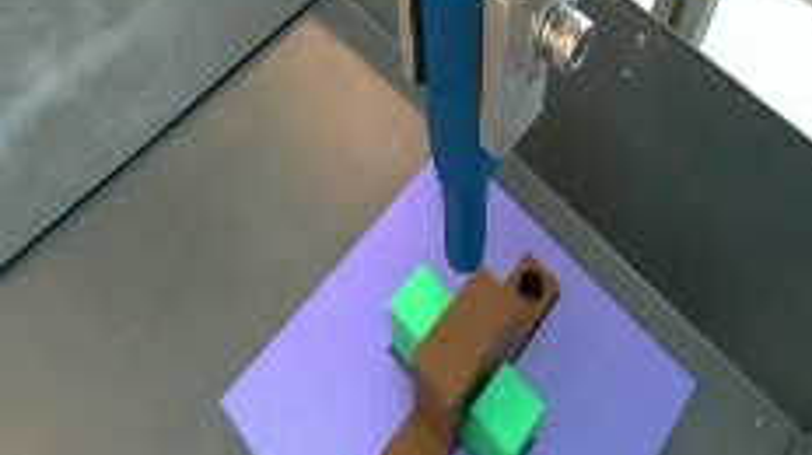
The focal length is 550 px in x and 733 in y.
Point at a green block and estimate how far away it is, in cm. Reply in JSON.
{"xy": [502, 421], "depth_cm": 30.8}
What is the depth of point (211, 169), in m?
0.506
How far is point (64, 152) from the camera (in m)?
0.480
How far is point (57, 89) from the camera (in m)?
0.476
